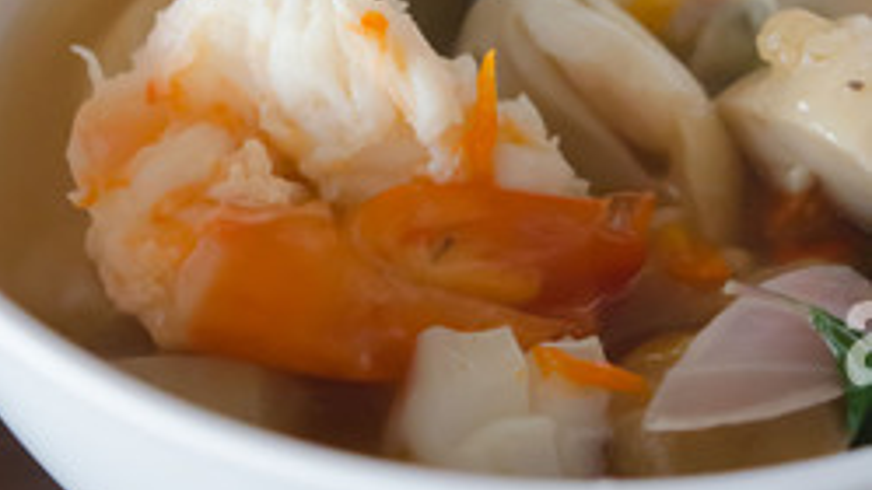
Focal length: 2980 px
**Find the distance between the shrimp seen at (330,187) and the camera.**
26.9 cm

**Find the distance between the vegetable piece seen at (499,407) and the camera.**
24.9 cm

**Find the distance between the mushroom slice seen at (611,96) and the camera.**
29.2 cm

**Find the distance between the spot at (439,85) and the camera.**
26.7 cm

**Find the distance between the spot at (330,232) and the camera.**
26.3 cm

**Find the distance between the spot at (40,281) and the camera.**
27.1 cm

